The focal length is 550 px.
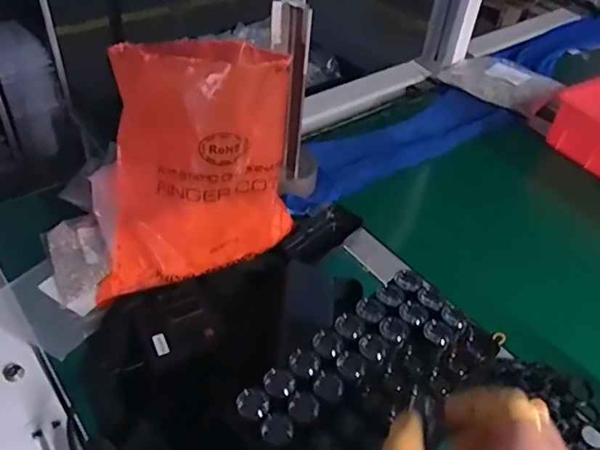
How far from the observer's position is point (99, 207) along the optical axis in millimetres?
570

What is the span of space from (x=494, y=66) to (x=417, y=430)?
0.828m

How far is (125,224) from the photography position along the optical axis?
1.946 feet

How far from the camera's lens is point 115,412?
0.476m

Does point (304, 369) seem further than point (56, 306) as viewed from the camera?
No

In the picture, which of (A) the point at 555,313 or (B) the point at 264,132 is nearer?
(B) the point at 264,132

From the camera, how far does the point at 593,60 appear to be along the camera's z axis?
3.570 ft

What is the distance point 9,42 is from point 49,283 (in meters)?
0.938

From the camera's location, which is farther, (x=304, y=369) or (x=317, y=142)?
(x=317, y=142)

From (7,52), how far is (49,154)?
298mm

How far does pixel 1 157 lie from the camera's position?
1399mm

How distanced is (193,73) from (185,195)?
4.59 inches

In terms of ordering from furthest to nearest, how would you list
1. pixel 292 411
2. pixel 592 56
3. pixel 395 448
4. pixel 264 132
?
pixel 592 56 > pixel 264 132 > pixel 292 411 > pixel 395 448

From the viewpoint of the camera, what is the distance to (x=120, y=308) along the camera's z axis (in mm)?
558

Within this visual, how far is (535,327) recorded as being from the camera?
0.947 meters

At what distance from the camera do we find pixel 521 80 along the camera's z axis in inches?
36.51

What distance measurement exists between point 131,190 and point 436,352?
358 mm

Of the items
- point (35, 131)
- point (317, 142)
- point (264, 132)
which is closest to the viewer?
point (264, 132)

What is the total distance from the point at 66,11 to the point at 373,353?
4.075 ft

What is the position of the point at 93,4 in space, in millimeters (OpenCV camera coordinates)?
(-498, -532, 1321)

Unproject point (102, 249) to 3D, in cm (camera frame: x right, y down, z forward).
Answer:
(-21.9, 2.7, 60.6)

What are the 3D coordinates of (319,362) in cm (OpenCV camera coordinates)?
(1.3, 9.6, 38.2)

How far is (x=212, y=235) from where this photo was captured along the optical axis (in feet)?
1.921
